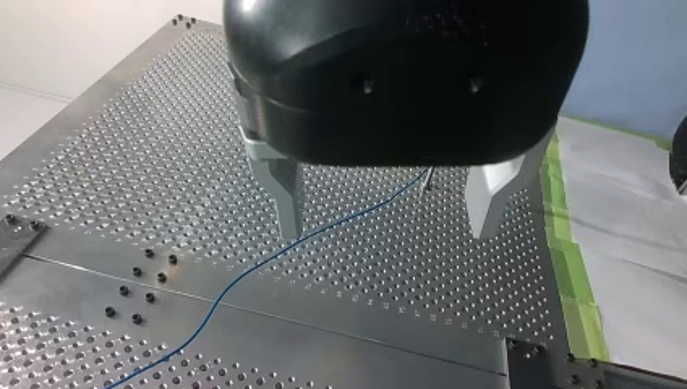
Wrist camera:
- the point at (567, 359) range from camera: 60 centimetres
- measured depth of the point at (349, 177): 79 centimetres
- depth to the point at (650, 195): 94 centimetres
- farther of the point at (204, 218) and the point at (211, 315): the point at (204, 218)
- distance the point at (349, 177) to the point at (204, 218): 24 centimetres
- Euclidean distance the point at (650, 195) to the point at (426, 349): 63 centimetres
